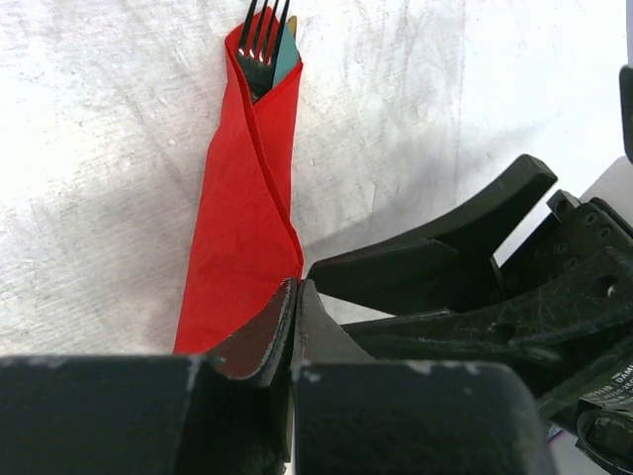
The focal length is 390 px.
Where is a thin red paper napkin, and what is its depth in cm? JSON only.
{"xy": [244, 247], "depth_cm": 16.4}
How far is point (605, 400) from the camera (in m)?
0.164
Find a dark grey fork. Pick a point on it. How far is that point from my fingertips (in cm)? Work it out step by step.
Where the fingertips would meet: pixel (301, 286), depth ≈ 14.9 cm
Dark grey fork: pixel (258, 61), depth ≈ 22.4 cm
Ahead = object depth - fingertip depth = 22.4 - 14.9 = 7.5 cm
Right of the fingertips ≈ -2.7 cm
Down from the fingertips ≈ -12.1 cm
Total distance = √(ahead² + right² + down²) = √(7.5² + (-2.7)² + (-12.1)²) = 14.5 cm
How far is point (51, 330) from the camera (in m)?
0.196
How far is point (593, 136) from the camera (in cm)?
40.4
